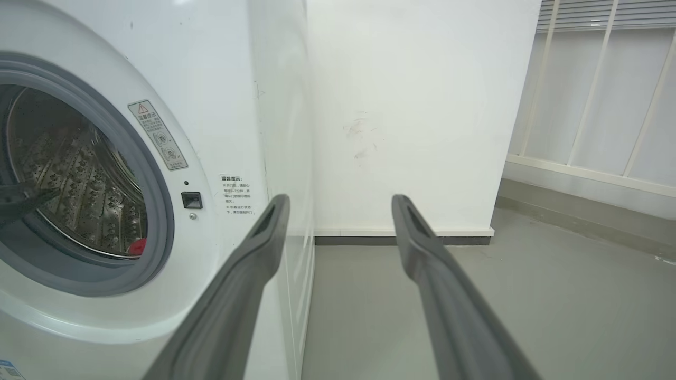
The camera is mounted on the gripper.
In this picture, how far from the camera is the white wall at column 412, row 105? 85.9 centimetres
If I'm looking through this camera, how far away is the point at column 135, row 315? 40.8 centimetres
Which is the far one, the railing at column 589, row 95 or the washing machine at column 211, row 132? The railing
